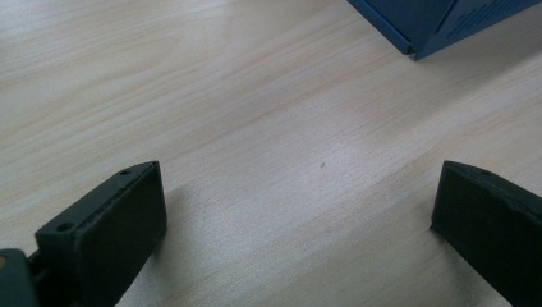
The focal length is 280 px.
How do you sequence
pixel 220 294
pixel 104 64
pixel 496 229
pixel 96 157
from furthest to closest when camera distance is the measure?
pixel 104 64 → pixel 96 157 → pixel 220 294 → pixel 496 229

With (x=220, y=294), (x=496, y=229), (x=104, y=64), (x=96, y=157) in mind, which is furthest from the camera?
(x=104, y=64)

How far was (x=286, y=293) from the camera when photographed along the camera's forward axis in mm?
93

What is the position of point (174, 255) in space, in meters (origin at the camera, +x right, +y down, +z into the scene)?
(-0.034, 0.036, 0.099)

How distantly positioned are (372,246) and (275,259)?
35mm

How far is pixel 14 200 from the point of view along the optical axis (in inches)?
4.23

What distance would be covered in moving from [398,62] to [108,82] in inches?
5.66

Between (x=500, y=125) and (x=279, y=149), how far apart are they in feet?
0.320

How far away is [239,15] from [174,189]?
0.105 meters

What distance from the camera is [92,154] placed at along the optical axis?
117mm

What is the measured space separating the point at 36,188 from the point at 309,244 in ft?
0.359

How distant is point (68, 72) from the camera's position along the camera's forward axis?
0.137m

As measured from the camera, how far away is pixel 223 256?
3.87 inches

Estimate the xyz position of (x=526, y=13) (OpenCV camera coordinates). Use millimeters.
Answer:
(140, -77, 153)

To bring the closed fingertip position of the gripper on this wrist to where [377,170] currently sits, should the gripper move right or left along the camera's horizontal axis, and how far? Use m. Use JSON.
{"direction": "right", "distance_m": 0.034}

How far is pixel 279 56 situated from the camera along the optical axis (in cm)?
14.1

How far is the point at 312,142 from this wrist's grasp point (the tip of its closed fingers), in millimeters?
16

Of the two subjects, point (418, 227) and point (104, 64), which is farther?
point (104, 64)

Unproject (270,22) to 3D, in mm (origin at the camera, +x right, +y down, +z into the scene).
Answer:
(0, -73, 153)

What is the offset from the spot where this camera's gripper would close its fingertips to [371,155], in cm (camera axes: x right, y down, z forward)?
(3.2, -0.7, 0.3)

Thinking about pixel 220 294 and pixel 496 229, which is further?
pixel 220 294

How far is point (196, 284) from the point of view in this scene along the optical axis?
0.309 ft

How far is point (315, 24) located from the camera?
15.2 cm

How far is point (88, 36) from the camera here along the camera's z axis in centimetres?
14.8

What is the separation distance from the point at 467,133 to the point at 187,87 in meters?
0.128

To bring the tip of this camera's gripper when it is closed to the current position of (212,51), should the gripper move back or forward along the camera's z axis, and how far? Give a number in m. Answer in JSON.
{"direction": "forward", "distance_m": 0.030}
